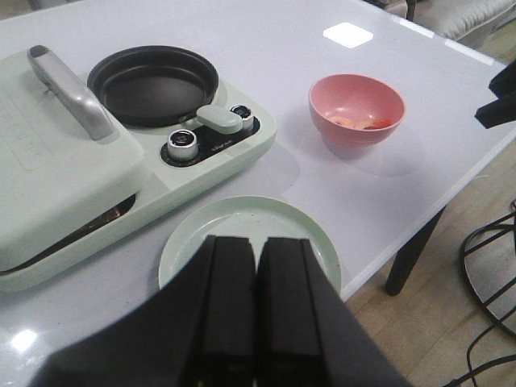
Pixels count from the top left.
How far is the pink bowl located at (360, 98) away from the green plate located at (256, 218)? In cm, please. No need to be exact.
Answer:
27
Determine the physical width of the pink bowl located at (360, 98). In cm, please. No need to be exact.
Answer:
13
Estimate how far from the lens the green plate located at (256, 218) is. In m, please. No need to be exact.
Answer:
0.47
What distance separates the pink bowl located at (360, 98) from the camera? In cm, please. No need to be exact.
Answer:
60
